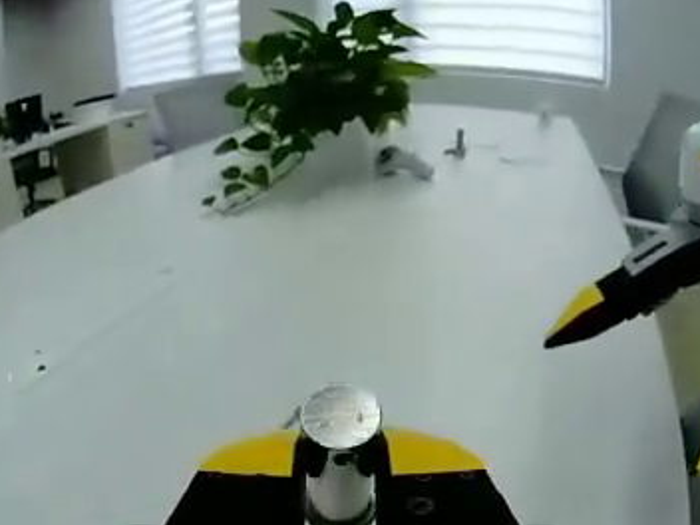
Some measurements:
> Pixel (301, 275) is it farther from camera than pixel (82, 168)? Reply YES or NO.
NO.
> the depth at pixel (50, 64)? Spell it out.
Thirteen feet.
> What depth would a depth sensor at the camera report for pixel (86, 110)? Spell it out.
Nine feet.
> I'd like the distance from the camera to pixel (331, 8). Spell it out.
Eight feet.
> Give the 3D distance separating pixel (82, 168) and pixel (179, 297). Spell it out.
Ten feet.
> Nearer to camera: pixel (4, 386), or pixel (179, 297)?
Pixel (4, 386).
